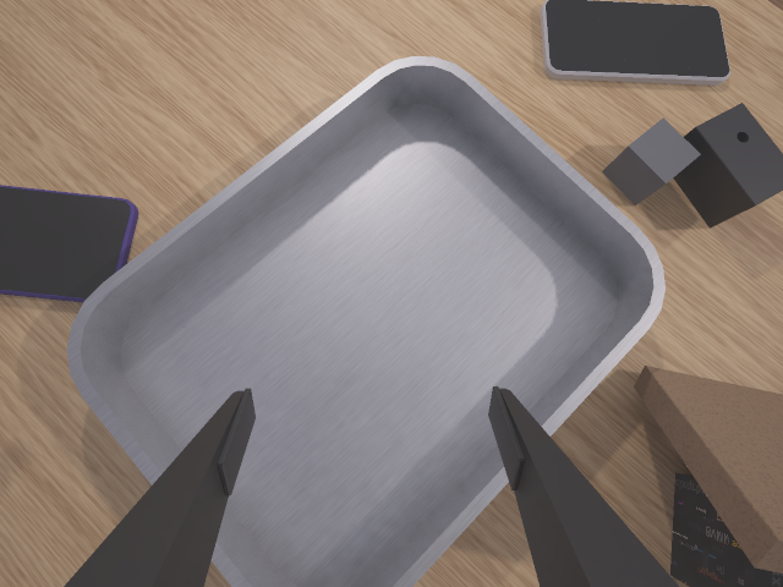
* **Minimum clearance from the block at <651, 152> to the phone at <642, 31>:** 5.4 cm
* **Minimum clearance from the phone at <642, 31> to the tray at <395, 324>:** 7.4 cm
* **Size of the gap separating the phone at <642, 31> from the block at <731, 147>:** 4.3 cm
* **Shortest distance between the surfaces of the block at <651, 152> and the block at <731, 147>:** 0.5 cm
